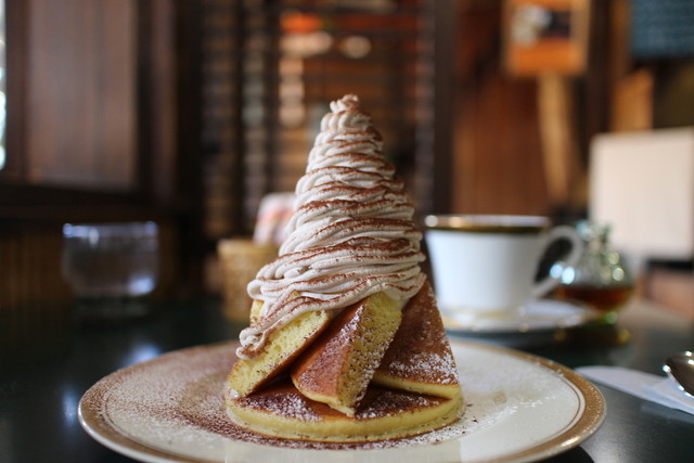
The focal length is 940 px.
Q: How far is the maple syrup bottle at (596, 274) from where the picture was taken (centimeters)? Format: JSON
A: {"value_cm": 72.2}
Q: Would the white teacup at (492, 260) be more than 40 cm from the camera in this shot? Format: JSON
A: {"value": true}
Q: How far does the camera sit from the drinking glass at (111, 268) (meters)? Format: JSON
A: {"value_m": 0.732}
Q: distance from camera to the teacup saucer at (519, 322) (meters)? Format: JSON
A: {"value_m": 0.664}
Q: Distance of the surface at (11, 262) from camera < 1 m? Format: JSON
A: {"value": true}
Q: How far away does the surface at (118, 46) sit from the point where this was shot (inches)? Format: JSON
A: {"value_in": 38.7}
